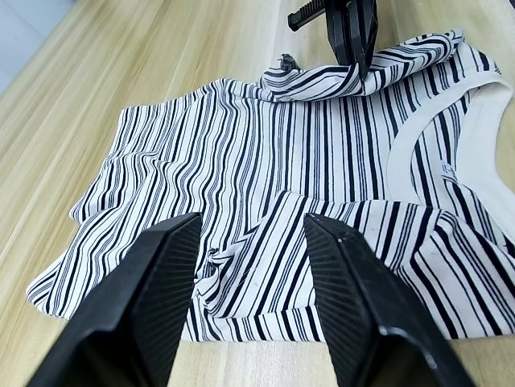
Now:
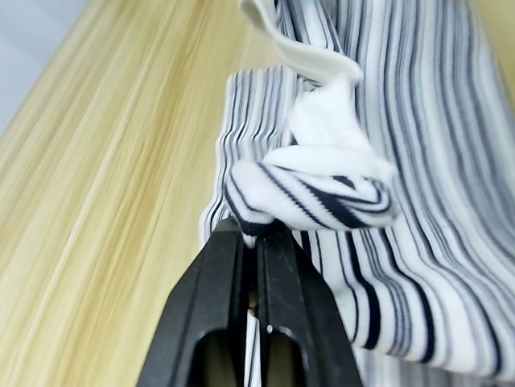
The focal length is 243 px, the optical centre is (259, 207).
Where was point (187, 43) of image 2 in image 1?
[133, 69]
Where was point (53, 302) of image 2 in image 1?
out of view
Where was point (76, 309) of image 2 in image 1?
[12, 287]
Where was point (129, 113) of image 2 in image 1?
[77, 125]
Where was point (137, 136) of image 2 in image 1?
[81, 144]
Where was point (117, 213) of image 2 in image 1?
[56, 207]
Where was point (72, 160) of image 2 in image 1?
[24, 165]
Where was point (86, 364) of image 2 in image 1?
[15, 329]
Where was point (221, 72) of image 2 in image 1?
[154, 93]
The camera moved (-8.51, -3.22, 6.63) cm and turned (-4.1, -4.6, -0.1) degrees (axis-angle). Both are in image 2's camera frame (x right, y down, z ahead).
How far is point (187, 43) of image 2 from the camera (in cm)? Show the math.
In image 1: (133, 69)
Lens distortion: small
Corrected for the turn = (133, 69) rotated by (4.1, 4.6, 0.1) degrees = (152, 51)
Disparity in x = 152 - 187 = -35 px
Pixels from centre = 152 - 259 = -107 px
Depth = (focal length · move right - pixels from centre · move ahead) / disparity = (243 · (-8.51) - (-107) · 6.63) / (-35) = (-2067.93 - (-709.41)) / (-35) = -1358.52 / (-35) = 38.8 cm
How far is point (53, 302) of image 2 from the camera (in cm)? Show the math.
In image 1: out of view, so can't triangulate
Depth ≈ 28.1 cm
